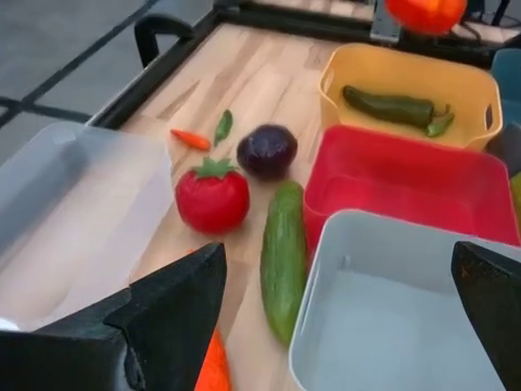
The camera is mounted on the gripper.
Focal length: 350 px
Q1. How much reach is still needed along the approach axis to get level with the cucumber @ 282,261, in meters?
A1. 0.159 m from the fingertips.

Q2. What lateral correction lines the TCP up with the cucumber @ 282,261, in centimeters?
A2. From here, 3.1 cm to the left.

